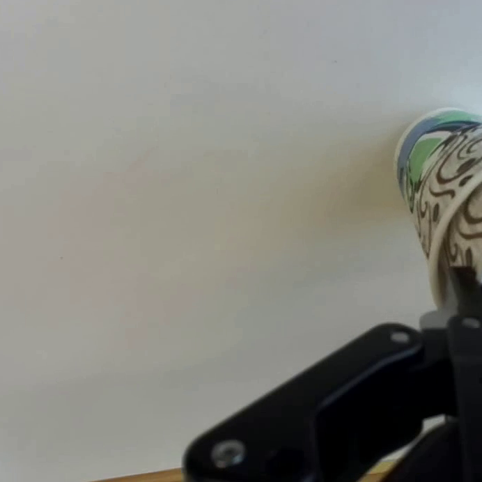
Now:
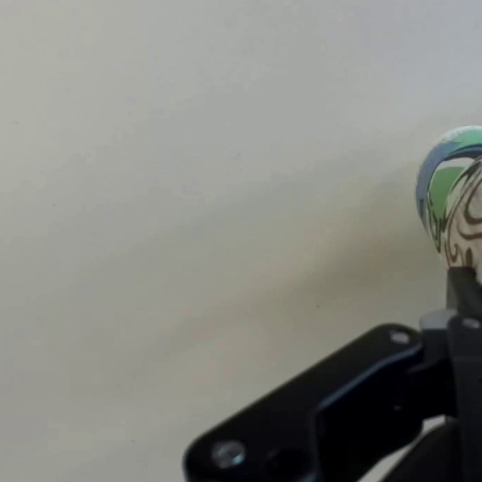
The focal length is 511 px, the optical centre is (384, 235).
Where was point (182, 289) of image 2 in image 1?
out of view
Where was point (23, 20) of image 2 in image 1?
out of view
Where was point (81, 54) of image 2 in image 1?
out of view
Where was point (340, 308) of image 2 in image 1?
[86, 267]
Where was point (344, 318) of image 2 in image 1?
[88, 278]
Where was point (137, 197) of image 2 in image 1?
out of view
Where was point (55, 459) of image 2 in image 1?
out of view
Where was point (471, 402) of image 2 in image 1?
on the gripper
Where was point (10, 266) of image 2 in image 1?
out of view
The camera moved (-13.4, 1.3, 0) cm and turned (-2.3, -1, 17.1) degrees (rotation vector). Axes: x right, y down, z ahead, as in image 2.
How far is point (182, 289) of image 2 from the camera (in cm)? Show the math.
Same point in image 1: out of view, so can't triangulate
Depth by eye ≈ 28.3 cm
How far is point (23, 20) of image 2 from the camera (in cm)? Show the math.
Same point in image 1: out of view, so can't triangulate
Depth by eye ≈ 22.0 cm
